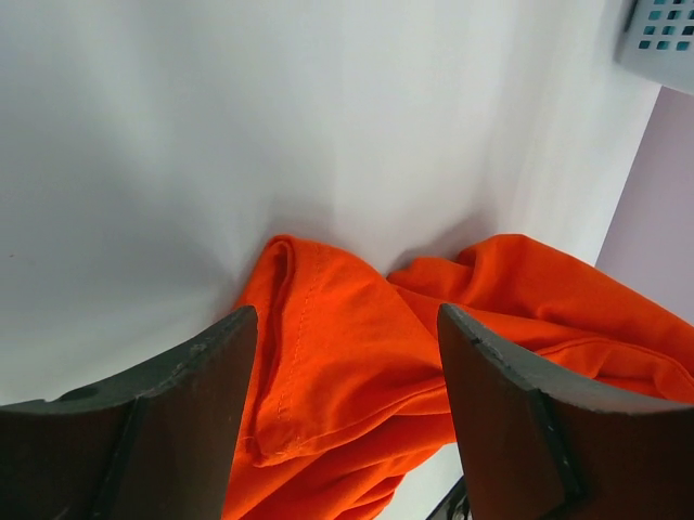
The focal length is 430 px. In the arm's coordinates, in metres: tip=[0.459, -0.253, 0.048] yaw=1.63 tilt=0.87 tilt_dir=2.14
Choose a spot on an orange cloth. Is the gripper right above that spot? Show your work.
Orange cloth: at (348, 411)
Going straight down, the gripper lands at: (301, 288)
Offset right in the image ≈ 0.020 m
Offset up in the image ≈ -0.080 m
Image right, in the arm's axes = (cos(yaw), sin(yaw)) = (cos(1.63), sin(1.63)) = (-0.059, 0.998)
Image up, in the arm's axes = (-sin(yaw), cos(yaw)) = (-0.998, -0.059)
Move = offset right × image right + offset up × image up = 0.020 × (-0.059, 0.998) + (-0.080) × (-0.998, -0.059) = (0.079, 0.025) m
New position = tip + move = (0.459, -0.253) + (0.079, 0.025) = (0.538, -0.228) m
Length of the move = √(0.079² + 0.025²) = 0.083 m
Lined up (within 0.02 m)? 0.083 ≥ 0.02, so no
